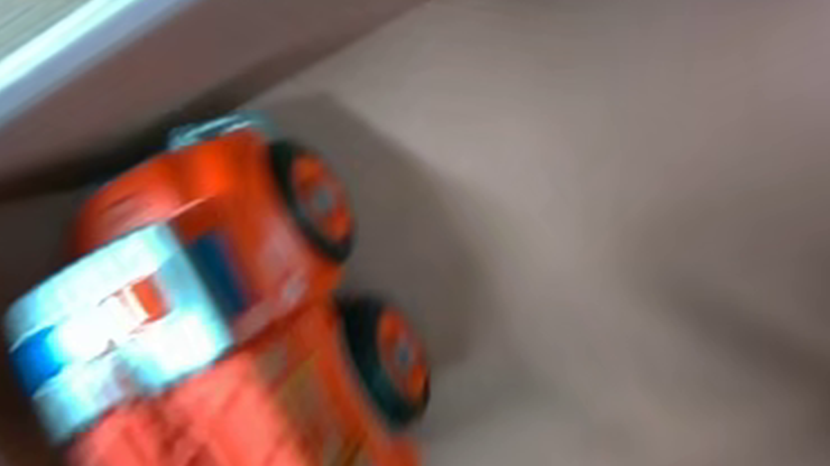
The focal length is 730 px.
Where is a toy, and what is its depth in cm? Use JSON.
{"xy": [229, 384], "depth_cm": 14.1}
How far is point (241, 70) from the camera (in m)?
0.171
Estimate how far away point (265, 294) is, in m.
0.151
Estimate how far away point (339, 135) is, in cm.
19.3
